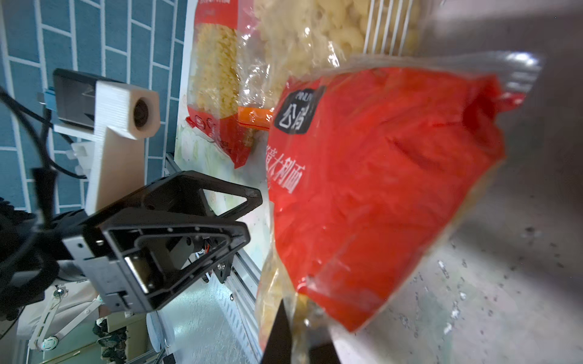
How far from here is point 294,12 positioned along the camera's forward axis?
6.35 inches

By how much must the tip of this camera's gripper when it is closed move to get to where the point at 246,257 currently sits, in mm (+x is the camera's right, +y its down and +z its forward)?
(-72, 44, 211)

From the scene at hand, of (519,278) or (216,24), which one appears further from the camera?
(216,24)

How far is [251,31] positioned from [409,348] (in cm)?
29.0

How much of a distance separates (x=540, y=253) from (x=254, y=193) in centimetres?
18.4

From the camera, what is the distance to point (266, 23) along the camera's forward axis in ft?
0.602

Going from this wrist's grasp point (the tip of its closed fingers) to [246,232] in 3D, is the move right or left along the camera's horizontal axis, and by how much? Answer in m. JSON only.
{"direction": "left", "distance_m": 0.031}

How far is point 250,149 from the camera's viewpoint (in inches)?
11.06

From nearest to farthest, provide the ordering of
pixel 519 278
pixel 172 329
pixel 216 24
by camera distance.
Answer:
1. pixel 519 278
2. pixel 216 24
3. pixel 172 329

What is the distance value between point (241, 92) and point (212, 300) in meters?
0.355

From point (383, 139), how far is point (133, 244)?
146mm

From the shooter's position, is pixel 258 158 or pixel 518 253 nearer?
pixel 518 253

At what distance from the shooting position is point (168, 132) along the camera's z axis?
0.557m

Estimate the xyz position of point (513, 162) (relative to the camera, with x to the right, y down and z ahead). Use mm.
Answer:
(119, -14, 113)

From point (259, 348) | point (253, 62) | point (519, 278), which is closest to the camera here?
point (259, 348)

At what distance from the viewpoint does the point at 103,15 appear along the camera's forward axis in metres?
0.402

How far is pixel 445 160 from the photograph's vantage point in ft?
0.220

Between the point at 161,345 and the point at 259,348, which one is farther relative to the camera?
the point at 161,345

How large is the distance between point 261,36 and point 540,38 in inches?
7.46

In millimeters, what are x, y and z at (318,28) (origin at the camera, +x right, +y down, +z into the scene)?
(17, -113, 154)

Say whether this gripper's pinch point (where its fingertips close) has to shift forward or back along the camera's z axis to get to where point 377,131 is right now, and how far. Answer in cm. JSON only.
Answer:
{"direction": "back", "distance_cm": 1.7}

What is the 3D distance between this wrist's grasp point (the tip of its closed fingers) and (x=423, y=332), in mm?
115

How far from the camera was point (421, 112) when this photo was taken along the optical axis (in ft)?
0.231

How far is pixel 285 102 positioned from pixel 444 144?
105mm

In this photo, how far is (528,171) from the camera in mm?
109

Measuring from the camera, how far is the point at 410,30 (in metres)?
0.123

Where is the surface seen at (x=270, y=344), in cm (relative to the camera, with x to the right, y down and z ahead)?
(-0.8, 4.3, 6.1)
